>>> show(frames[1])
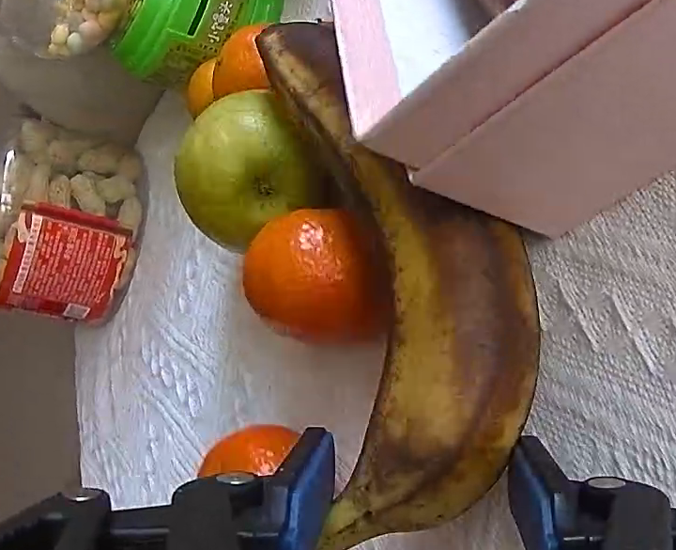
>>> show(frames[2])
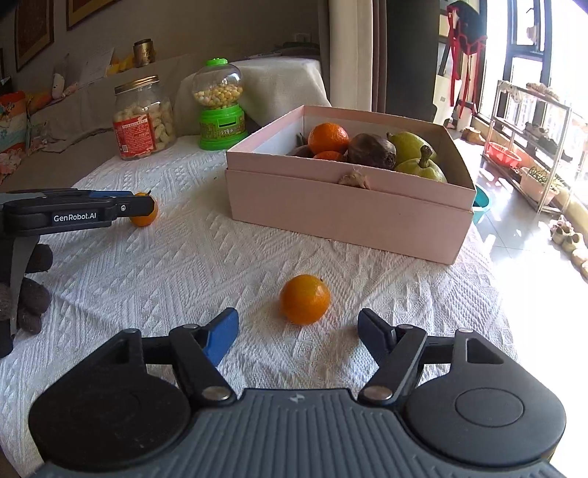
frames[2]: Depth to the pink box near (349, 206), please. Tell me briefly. Roughly 199 mm.
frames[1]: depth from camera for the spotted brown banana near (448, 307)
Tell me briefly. Its depth is about 134 mm.
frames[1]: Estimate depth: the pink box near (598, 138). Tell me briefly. It's roughly 134 mm from the lens.
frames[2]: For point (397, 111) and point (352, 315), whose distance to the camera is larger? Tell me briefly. That would be point (397, 111).
